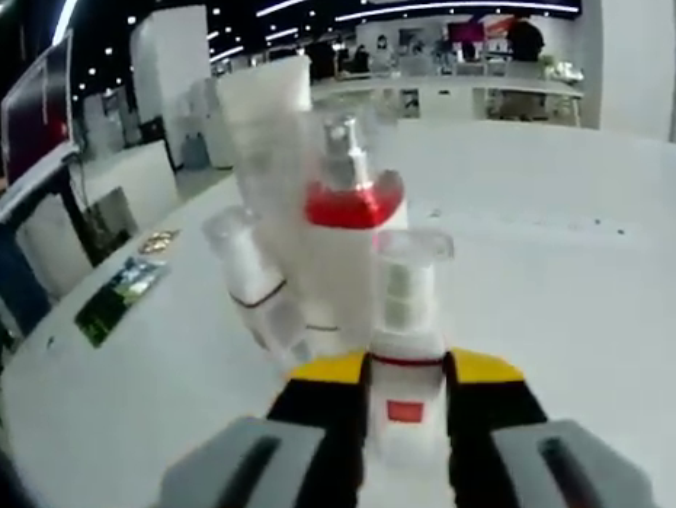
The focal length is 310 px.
The camera's distance to the spot at (468, 89) is greater than its distance to the spot at (300, 383) by one hundred sixty-five centimetres.
Between the spot at (528, 38) and the spot at (652, 221), the one that comes first in depth is the spot at (652, 221).
The camera is separated from the spot at (547, 342) by seventeen centimetres.
The spot at (172, 72) appears at a camera distance of three hundred thirty-one centimetres.
